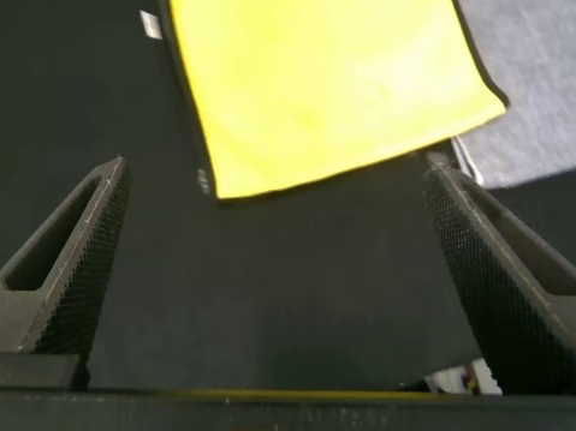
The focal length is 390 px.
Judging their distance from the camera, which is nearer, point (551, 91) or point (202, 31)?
point (202, 31)

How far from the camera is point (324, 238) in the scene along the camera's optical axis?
14.94 inches

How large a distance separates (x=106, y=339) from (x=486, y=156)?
40.7 centimetres

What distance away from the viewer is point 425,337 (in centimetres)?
38.1

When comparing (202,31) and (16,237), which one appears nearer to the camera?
(16,237)

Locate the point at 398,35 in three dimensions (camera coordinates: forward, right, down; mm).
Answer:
(411, 112, -185)

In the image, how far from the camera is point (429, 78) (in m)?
0.41

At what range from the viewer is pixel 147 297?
343mm

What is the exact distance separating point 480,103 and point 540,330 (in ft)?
1.25

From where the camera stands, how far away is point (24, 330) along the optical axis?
64mm

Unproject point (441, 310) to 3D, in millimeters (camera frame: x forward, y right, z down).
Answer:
(388, 144, 90)

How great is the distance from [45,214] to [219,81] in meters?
0.21

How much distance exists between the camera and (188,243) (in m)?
0.36

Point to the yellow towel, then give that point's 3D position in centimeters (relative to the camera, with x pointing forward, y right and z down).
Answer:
(327, 83), at (39.0, 3.8, -13.1)

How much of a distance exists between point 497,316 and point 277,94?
325 mm

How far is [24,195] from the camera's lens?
13.25 inches

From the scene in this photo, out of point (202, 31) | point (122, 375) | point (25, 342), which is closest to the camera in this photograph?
point (25, 342)

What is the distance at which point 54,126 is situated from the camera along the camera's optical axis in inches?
13.83
